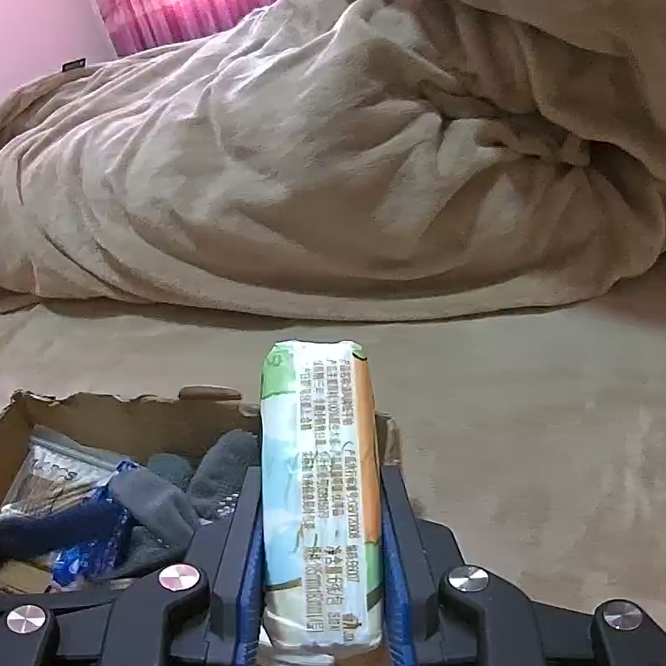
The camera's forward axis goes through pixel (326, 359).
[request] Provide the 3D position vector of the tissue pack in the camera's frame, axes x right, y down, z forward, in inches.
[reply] (0.0, 1.0, 3.6)
